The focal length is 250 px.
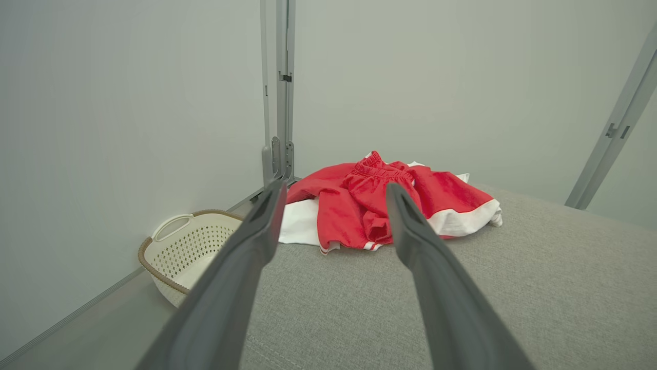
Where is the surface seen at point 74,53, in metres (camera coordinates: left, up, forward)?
(0.403, 0.197, 0.376)

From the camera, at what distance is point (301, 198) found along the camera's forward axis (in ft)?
1.251

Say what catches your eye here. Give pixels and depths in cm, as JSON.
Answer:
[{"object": "gathered red waistband", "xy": [377, 170], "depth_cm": 39.2}]

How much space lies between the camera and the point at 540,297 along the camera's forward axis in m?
0.256

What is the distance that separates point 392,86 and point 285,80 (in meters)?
0.369

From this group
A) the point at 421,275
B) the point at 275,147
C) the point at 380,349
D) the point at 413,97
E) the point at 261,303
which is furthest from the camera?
the point at 275,147

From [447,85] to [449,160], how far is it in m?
0.223

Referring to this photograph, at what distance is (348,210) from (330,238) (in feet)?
0.174

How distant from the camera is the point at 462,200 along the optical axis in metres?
0.347

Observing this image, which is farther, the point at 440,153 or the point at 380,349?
the point at 440,153

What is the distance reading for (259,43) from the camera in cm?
73.1

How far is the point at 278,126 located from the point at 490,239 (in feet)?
2.550

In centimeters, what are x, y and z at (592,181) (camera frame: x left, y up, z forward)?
(-71.9, -1.2, 64.7)

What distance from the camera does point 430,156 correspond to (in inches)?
31.22

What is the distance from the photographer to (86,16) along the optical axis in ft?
1.231

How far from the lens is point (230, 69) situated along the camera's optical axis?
66.1 cm

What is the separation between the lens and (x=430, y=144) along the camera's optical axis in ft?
2.558

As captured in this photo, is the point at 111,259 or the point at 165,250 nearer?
the point at 111,259
